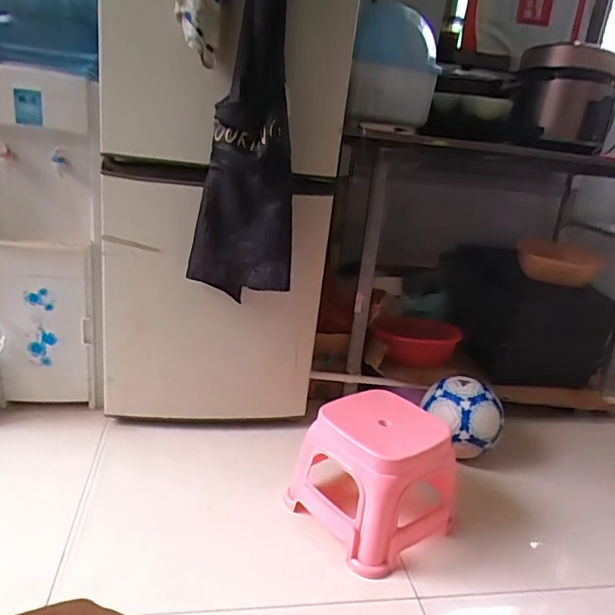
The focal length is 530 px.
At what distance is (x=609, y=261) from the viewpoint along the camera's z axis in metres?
1.472

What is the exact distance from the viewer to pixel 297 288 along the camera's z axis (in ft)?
4.208

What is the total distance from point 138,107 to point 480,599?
1.127 m

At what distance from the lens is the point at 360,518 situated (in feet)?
3.113

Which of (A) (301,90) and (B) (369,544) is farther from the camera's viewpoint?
(A) (301,90)

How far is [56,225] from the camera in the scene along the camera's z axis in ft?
3.758

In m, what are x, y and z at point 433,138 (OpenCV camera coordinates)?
(0.295, -0.395, 1.226)

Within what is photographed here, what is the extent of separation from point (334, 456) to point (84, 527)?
478 mm

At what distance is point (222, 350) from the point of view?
125.1 cm

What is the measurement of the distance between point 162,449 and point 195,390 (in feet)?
0.521

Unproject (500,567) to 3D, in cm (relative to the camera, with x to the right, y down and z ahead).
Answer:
(37.3, 50.4, 101.8)

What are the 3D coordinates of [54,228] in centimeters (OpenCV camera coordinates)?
(-55.2, -17.2, 114.6)

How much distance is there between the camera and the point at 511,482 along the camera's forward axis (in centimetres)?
127.8

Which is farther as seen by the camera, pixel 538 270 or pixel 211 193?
pixel 538 270

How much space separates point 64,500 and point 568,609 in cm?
104.1

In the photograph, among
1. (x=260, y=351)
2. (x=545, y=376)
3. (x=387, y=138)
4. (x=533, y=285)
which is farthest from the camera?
(x=545, y=376)

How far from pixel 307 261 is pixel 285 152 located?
0.302m

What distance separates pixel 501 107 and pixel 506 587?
3.650ft

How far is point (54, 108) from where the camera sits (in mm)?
1033

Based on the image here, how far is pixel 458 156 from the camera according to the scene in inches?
49.89

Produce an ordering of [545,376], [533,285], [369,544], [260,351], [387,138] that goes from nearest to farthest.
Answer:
[369,544] < [387,138] < [260,351] < [533,285] < [545,376]

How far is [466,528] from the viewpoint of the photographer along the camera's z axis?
1100 millimetres

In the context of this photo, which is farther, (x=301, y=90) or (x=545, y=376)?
(x=545, y=376)
